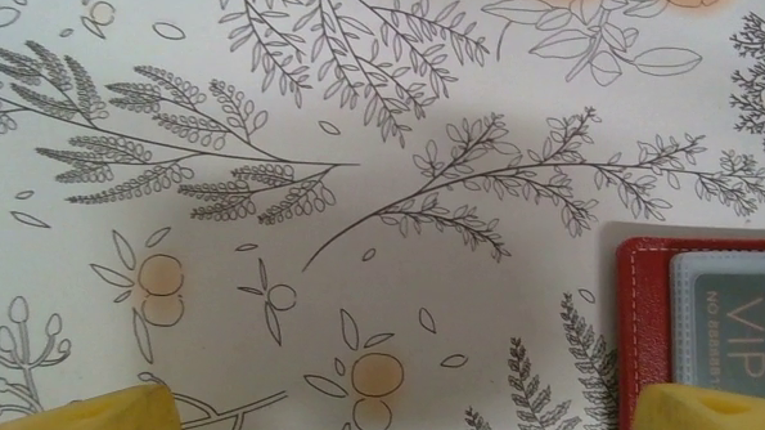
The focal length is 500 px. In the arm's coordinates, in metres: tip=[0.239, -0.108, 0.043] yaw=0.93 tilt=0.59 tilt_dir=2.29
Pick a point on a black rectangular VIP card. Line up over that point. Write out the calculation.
Black rectangular VIP card: at (747, 309)
Going straight down, the gripper lands at: (406, 373)
Gap right in the picture ≈ 0.085 m
Gap up in the picture ≈ 0.015 m
Picture right, in the arm's axes = (cos(yaw), sin(yaw)) = (cos(0.93), sin(0.93)) = (0.598, 0.802)
Picture up, in the arm's axes = (-sin(yaw), cos(yaw)) = (-0.802, 0.598)
Move = gap right × picture right + gap up × picture up = 0.085 × (0.598, 0.802) + 0.015 × (-0.802, 0.598) = (0.039, 0.077) m
Goal = tip + move = (0.239, -0.108) + (0.039, 0.077) = (0.278, -0.031) m
Distance to move = √(0.039² + 0.077²) = 0.086 m
Lined up already (within 0.02 m)? 0.086 ≥ 0.02, so no
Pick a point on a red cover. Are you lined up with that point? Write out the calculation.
Red cover: at (644, 258)
Going straight down, the gripper lands at: (406, 373)
Gap right in the picture ≈ 0.061 m
Gap up in the picture ≈ 0.028 m
Picture right, in the arm's axes = (cos(yaw), sin(yaw)) = (cos(0.93), sin(0.93)) = (0.598, 0.802)
Picture up, in the arm's axes = (-sin(yaw), cos(yaw)) = (-0.802, 0.598)
Move = gap right × picture right + gap up × picture up = 0.061 × (0.598, 0.802) + 0.028 × (-0.802, 0.598) = (0.014, 0.066) m
Goal = tip + move = (0.239, -0.108) + (0.014, 0.066) = (0.253, -0.042) m
Distance to move = √(0.014² + 0.066²) = 0.067 m
Lined up (within 0.02 m)? 0.067 ≥ 0.02, so no
